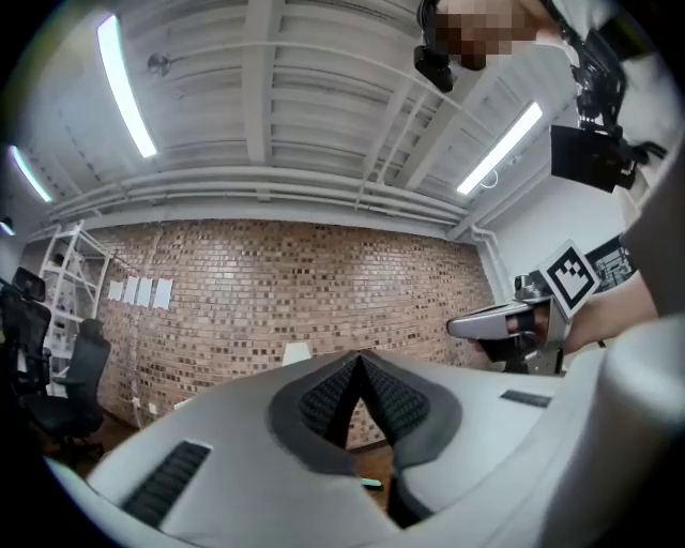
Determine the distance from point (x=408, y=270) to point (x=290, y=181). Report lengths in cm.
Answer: 170.8 centimeters
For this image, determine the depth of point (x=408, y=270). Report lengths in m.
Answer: 1.821 meters
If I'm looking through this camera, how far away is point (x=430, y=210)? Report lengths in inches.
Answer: 72.9 inches
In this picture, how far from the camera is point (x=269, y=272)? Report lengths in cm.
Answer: 136.8 centimeters
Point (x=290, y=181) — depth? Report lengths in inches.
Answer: 65.0 inches
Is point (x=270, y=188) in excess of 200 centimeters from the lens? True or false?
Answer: false
